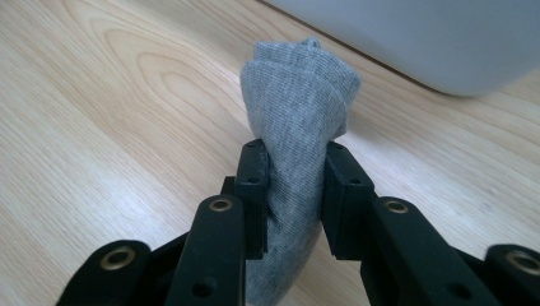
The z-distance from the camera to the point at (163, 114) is 6.0 inches.
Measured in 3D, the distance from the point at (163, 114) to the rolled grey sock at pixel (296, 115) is 3.8 inches.
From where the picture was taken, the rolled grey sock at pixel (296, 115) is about 3.2 inches away.
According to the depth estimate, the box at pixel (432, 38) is 4.6 inches from the camera.
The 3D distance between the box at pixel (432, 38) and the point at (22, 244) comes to 8.5 inches.
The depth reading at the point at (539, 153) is 5.3 inches.
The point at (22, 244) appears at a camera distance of 5.4 inches.
